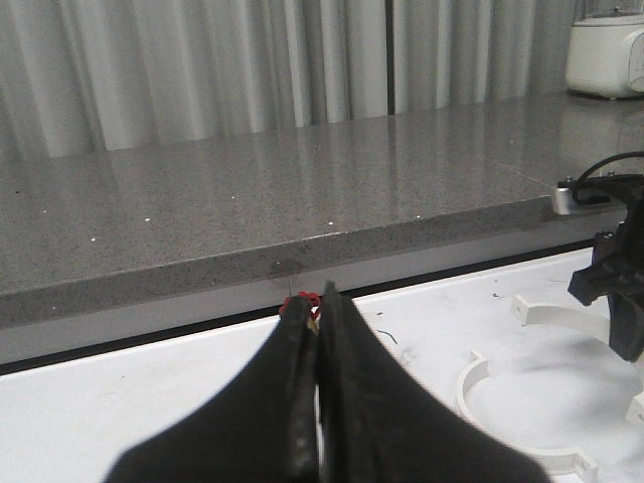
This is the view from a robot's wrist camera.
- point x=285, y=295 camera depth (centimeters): 61.3
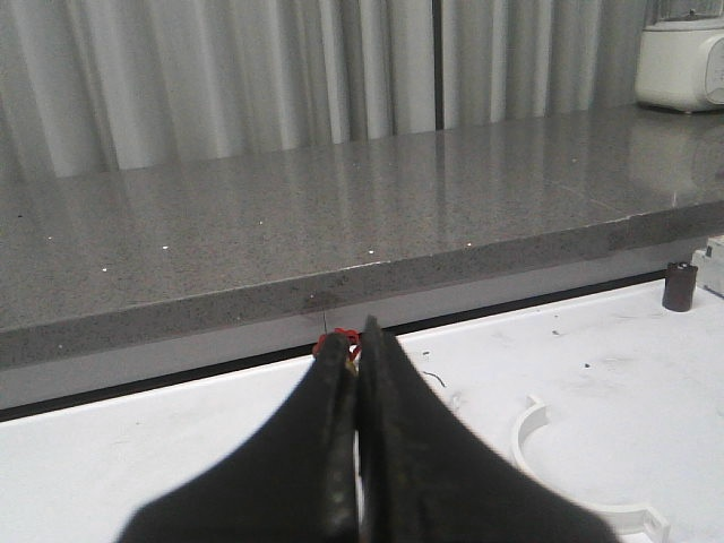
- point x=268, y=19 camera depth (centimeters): 102.7
